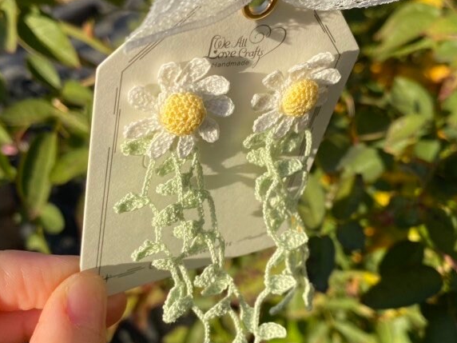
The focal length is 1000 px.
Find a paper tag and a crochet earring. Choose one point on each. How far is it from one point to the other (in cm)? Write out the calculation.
Paper tag: at (217, 158), depth ≈ 31.0 cm
Crochet earring: at (184, 169), depth ≈ 30.2 cm
Gap in the image plane ≈ 1.1 cm
Depth gap = 31.0 - 30.2 = 0.8 cm
Straight-line distance = sqrt(gap in the image plane^2 + depth gap^2) = sqrt(1.1^2 + 0.8^2) = 1.4 cm
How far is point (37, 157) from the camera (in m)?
0.416
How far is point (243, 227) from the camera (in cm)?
33.0
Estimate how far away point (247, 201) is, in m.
0.324
